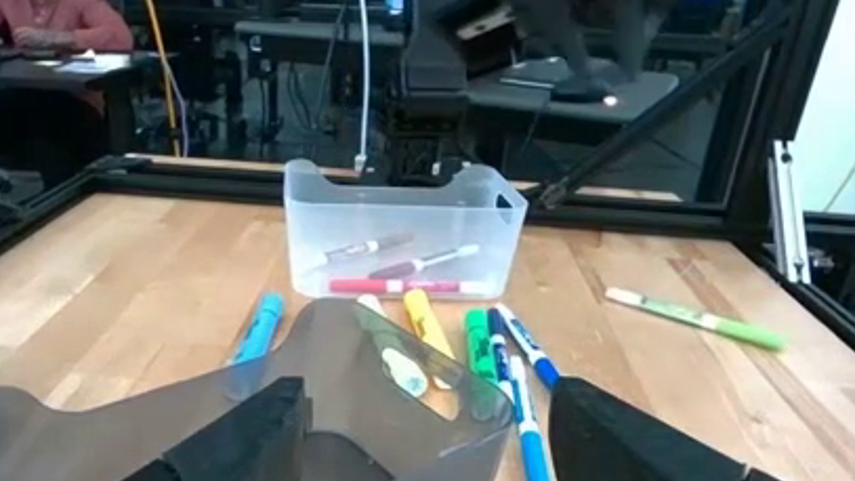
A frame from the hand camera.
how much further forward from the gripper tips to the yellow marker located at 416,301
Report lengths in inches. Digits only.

15.5

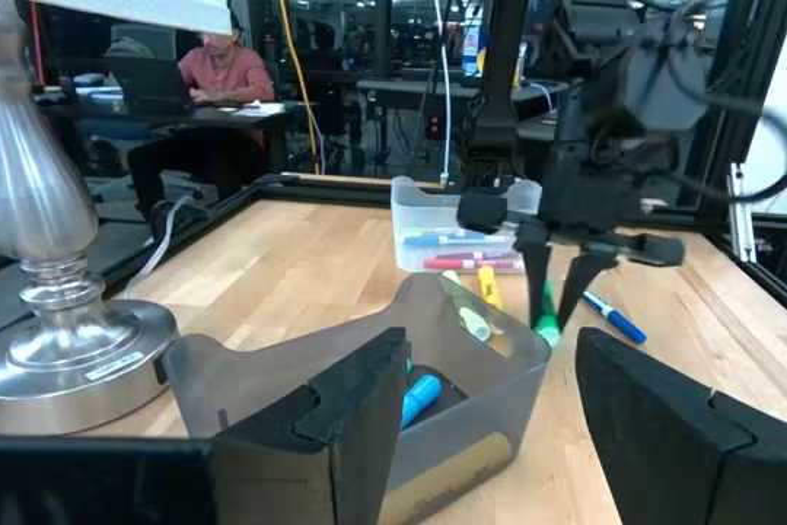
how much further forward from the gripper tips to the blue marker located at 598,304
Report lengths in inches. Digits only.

13.7

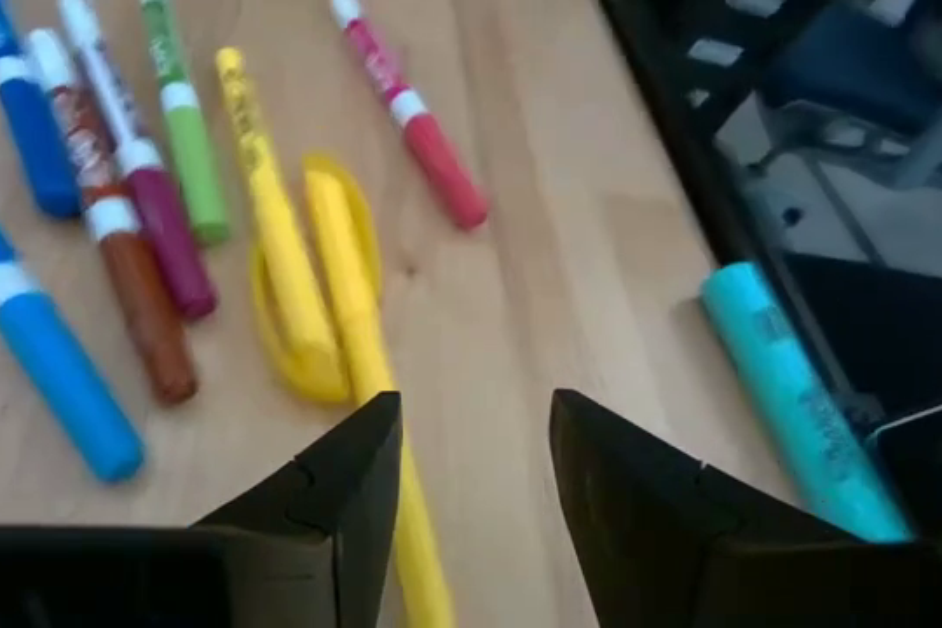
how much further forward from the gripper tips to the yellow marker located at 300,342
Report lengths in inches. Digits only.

1.3

